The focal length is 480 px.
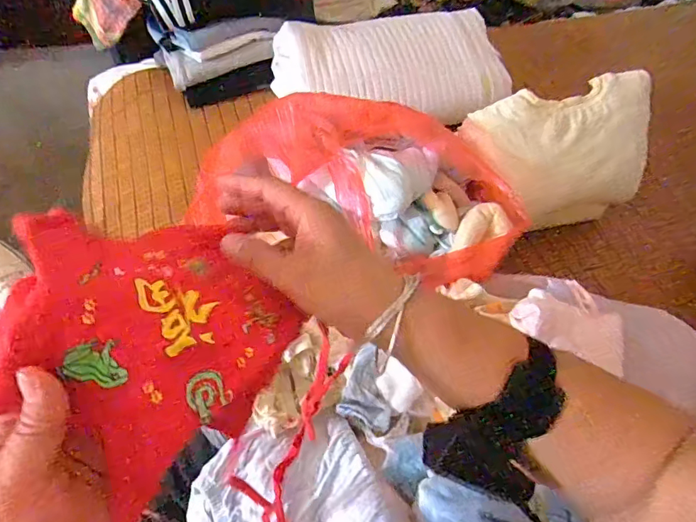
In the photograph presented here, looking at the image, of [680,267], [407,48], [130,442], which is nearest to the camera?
[130,442]

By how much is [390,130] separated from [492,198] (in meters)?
0.159

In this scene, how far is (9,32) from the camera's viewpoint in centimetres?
169.8

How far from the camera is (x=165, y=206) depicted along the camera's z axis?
0.815 metres

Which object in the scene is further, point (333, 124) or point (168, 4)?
point (168, 4)

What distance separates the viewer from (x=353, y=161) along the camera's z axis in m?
0.598

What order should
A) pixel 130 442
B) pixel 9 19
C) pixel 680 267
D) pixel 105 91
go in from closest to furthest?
pixel 130 442 → pixel 680 267 → pixel 105 91 → pixel 9 19

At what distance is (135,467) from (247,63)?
87.1 centimetres

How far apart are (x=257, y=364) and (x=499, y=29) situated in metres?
1.461

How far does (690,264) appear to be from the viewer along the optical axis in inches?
30.38

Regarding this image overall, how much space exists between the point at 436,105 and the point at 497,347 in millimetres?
631

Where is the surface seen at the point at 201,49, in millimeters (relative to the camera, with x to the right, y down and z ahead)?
(-282, -405, 884)

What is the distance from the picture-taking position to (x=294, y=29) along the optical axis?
0.835 meters

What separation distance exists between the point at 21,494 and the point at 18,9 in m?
2.090

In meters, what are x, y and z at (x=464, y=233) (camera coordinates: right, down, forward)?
(0.142, -0.036, 0.610)

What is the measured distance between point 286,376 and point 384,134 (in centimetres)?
33.4

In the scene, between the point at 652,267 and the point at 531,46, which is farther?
the point at 531,46

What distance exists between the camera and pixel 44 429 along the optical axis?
21.2 cm

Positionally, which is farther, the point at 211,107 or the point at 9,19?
the point at 9,19

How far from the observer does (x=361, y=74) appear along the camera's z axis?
839 millimetres

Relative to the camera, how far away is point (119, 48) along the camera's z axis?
3.588 ft

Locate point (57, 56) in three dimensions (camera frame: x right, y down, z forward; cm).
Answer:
(-111.7, -78.7, 173.0)

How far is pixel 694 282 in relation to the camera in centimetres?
76.6
